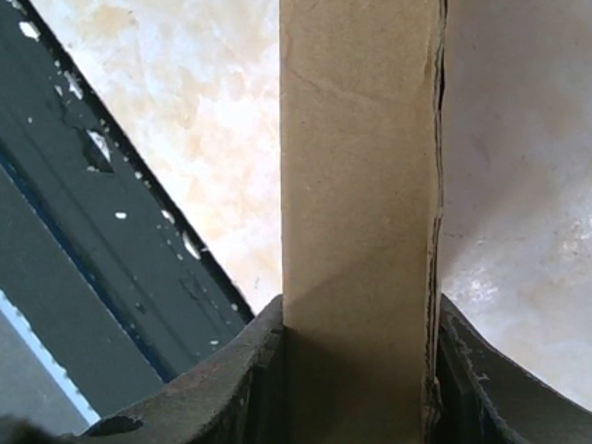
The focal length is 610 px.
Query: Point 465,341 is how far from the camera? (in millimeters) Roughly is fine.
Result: 106 mm.
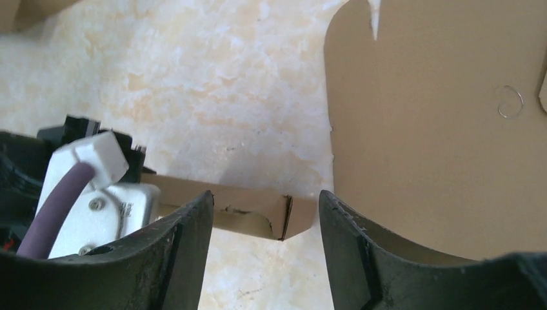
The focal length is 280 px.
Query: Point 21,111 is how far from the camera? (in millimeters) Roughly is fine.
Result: 464 mm.
